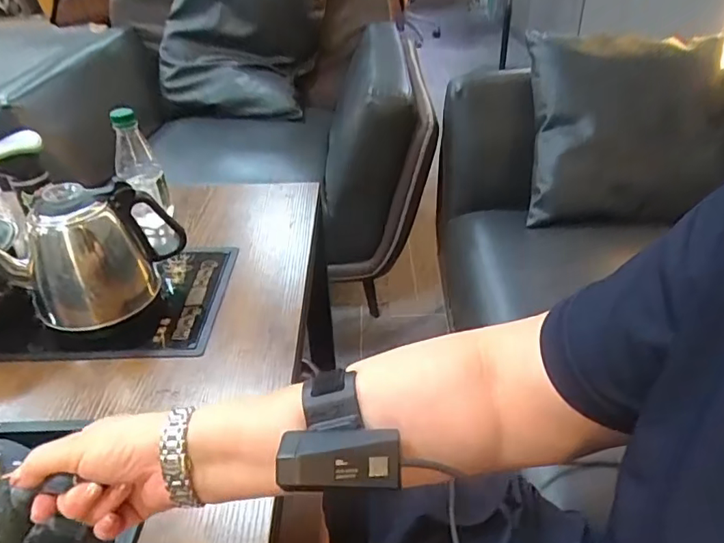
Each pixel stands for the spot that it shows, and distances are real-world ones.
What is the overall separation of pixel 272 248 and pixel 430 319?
2.525 feet

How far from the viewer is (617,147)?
3.496 feet

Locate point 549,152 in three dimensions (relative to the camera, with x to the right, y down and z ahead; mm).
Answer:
(365, -231, 1041)

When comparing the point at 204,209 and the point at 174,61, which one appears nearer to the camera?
the point at 204,209

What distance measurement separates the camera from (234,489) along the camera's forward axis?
1.154 feet

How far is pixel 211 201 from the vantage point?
862 mm

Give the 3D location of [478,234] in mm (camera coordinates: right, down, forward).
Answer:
(236, -76, 1089)

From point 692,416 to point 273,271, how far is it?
698 millimetres

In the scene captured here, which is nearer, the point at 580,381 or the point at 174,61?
the point at 580,381

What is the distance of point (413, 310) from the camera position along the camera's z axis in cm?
148.4

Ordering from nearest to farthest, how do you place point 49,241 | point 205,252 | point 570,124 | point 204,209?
point 49,241 → point 205,252 → point 204,209 → point 570,124

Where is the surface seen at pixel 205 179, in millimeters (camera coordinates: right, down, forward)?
(-415, -244, 1434)

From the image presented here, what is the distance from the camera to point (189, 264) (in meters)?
0.731

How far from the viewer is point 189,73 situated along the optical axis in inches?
60.11

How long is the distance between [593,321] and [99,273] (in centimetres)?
53.6

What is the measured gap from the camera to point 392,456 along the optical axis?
0.308 meters

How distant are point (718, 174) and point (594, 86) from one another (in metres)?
0.327

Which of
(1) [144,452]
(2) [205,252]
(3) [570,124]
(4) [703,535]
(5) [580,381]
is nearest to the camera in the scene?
(4) [703,535]

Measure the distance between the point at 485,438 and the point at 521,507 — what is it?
7.08 inches

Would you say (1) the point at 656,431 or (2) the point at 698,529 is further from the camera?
(1) the point at 656,431

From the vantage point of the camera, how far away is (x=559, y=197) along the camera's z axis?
106.8cm

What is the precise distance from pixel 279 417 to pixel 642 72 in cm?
107.0

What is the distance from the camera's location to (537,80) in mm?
1056
